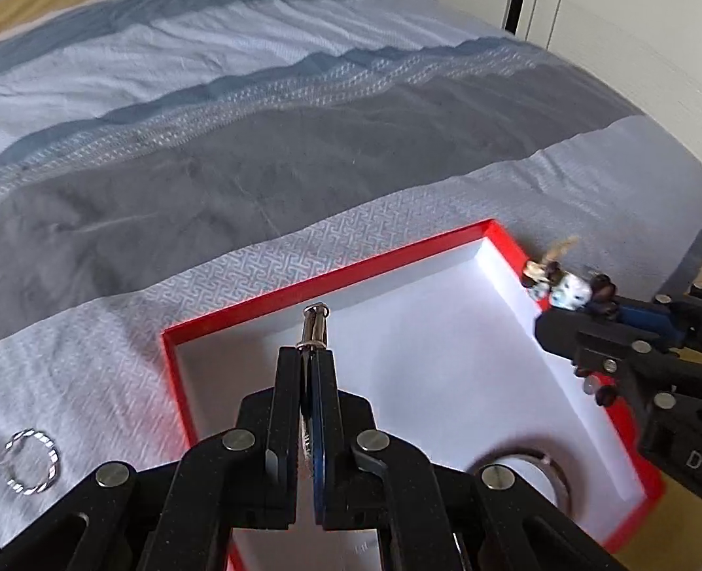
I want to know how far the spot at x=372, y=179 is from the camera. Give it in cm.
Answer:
Around 30.4 centimeters
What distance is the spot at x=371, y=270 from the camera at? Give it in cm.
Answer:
Around 22.2 centimeters
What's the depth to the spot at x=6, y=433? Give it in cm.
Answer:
Around 15.7 centimeters
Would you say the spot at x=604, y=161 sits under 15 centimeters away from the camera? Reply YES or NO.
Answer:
NO
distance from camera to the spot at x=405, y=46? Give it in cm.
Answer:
Around 49.7 centimeters
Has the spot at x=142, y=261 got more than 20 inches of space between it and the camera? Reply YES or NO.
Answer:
NO
